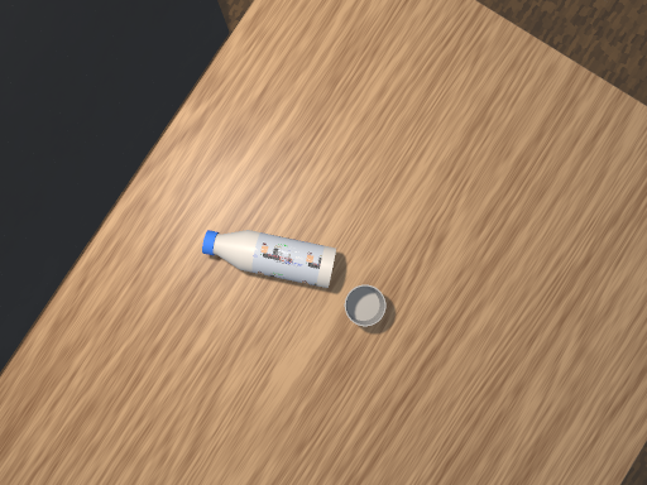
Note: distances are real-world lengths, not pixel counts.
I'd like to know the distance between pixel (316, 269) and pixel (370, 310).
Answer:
about 98 mm
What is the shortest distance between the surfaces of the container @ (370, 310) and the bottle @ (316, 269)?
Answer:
about 25 mm
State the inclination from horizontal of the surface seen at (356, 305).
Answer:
about 0°
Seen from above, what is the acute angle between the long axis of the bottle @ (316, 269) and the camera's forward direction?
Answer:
about 78°
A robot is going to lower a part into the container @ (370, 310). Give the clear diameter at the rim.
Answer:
about 47 mm
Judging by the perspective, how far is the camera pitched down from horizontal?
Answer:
about 86°
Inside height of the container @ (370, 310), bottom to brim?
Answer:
about 36 mm
